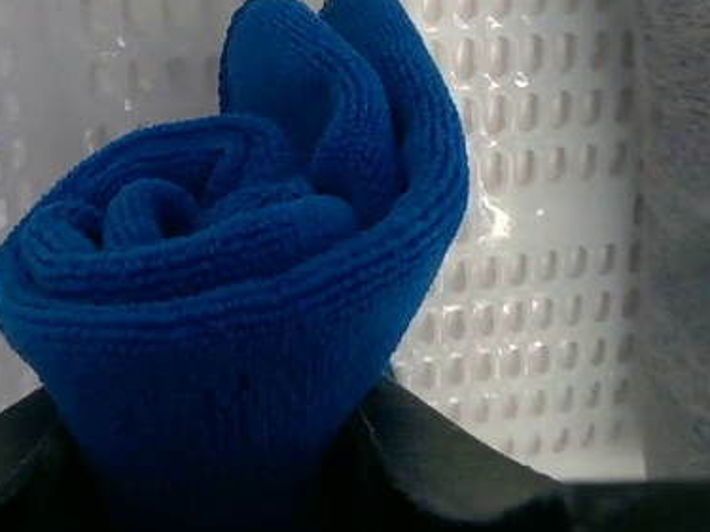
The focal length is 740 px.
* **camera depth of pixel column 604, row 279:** 24 cm
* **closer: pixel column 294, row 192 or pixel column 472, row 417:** pixel column 294, row 192
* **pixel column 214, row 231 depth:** 9 cm
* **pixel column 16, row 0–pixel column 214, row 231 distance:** 10 cm
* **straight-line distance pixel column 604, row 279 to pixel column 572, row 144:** 5 cm
